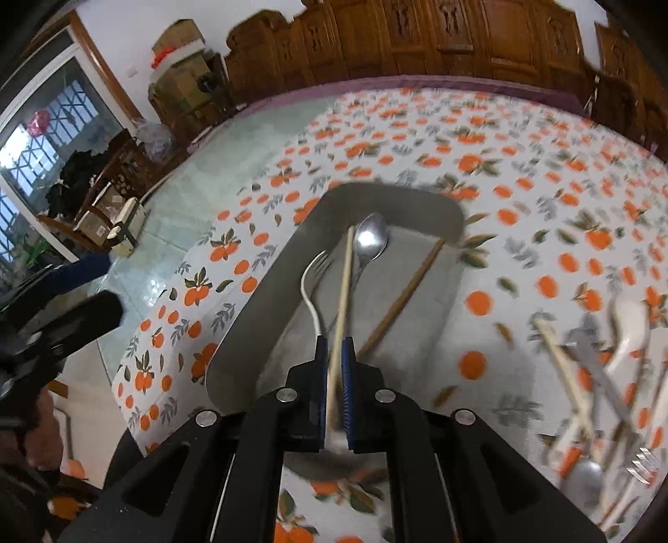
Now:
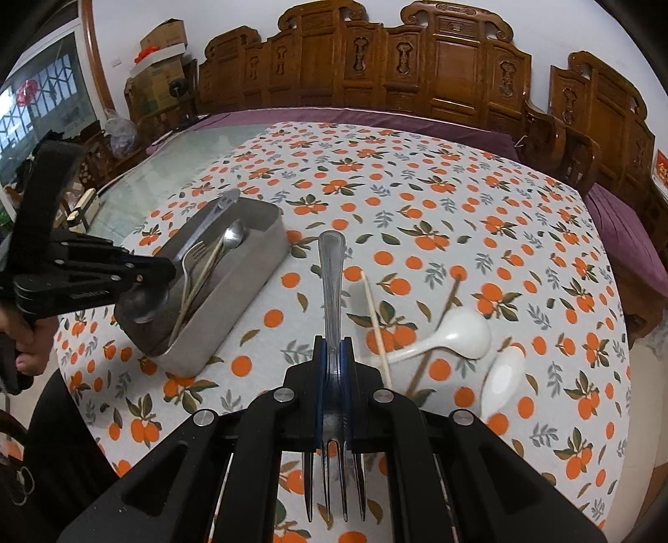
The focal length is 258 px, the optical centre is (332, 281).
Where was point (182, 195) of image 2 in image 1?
[256, 188]
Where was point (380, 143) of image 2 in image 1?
[485, 110]
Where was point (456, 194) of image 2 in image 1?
[589, 172]
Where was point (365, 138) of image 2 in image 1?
[463, 104]
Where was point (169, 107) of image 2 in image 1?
[202, 103]
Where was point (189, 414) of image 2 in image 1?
[364, 513]
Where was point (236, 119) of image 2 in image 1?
[281, 102]
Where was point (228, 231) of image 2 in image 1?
[362, 231]
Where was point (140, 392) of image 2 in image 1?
hidden
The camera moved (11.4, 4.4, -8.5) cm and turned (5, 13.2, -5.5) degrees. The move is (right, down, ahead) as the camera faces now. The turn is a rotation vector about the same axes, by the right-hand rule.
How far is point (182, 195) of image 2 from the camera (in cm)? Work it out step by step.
Same point in image 1: (256, 188)
Lens distortion: too large to triangulate
Depth by eye ≈ 43.9 cm
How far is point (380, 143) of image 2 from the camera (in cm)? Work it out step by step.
Same point in image 1: (485, 110)
Lens distortion: too large to triangulate
Depth by eye ≈ 49.3 cm
